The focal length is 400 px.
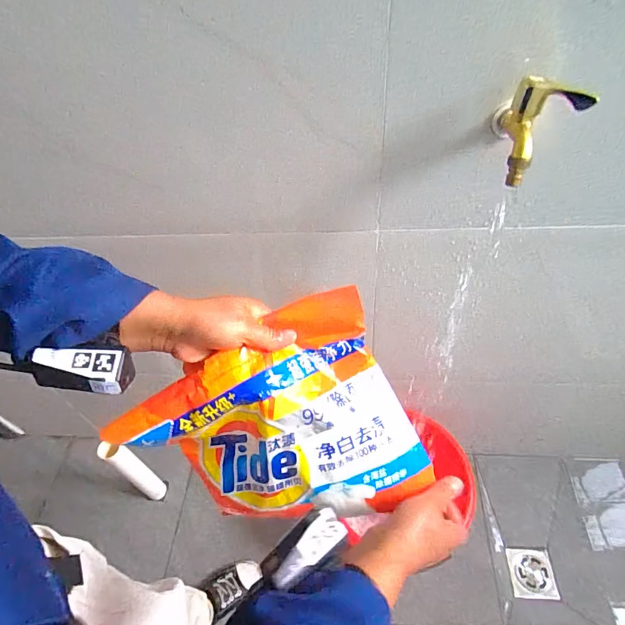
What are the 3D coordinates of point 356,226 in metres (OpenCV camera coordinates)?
(0.063, -0.122, 0.569)

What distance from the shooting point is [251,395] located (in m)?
0.350

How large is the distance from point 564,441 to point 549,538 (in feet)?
0.875

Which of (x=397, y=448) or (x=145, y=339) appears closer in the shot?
(x=145, y=339)

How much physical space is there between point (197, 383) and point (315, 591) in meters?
0.184

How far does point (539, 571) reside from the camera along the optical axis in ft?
3.117

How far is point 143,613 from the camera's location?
51.0cm

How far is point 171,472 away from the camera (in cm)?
113.9

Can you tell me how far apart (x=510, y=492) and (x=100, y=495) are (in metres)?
1.109

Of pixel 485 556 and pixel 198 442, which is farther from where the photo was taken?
pixel 485 556

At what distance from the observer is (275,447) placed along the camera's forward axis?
371 millimetres

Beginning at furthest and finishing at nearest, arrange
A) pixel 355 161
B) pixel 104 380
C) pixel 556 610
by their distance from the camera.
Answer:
1. pixel 556 610
2. pixel 355 161
3. pixel 104 380

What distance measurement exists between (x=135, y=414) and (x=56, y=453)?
97.6 centimetres

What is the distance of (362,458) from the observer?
38.4cm

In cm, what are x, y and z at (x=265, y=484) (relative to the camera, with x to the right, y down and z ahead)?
(-4.7, 17.3, 40.4)

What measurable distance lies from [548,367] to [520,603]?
1.866 feet

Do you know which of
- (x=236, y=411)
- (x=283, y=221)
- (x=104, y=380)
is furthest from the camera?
(x=283, y=221)

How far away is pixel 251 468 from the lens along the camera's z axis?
408mm

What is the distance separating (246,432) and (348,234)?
0.323 meters

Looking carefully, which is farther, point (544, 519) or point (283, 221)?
point (544, 519)

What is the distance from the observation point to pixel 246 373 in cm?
35.2

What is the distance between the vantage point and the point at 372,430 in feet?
1.273

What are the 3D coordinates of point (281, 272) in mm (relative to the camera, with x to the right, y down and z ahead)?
(-50, -64, 649)
